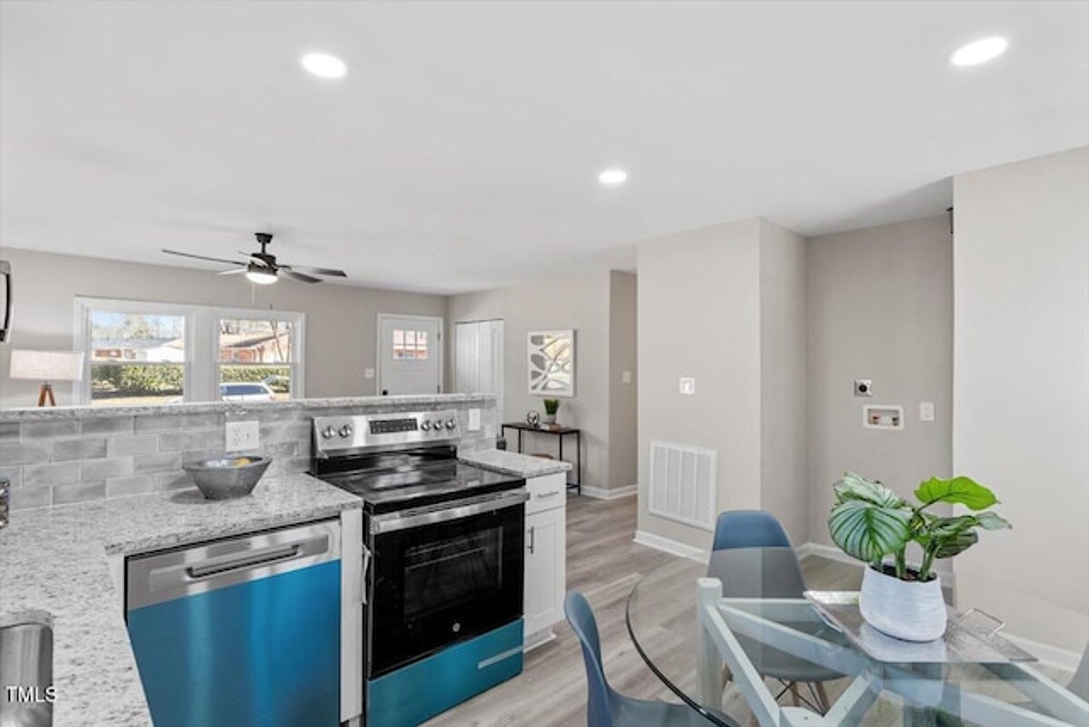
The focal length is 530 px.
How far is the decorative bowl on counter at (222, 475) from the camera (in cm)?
191.8
